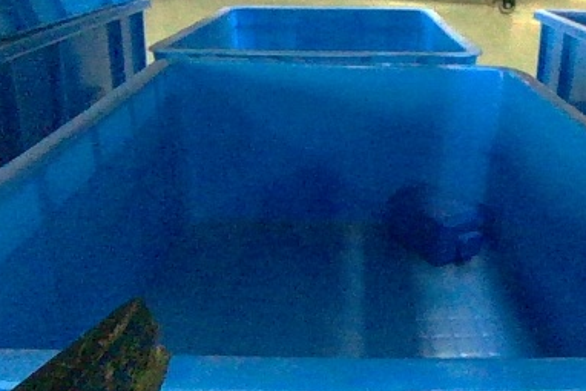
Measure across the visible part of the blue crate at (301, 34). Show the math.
Physical span: about 31.7 cm
Edge pixels: (178, 33), (462, 37)
Span in pixels = sqrt((462 - 178)^2 + (37 - 33)^2) = 284 px
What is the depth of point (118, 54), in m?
0.843
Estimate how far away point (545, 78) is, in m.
0.953
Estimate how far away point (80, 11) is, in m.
0.722
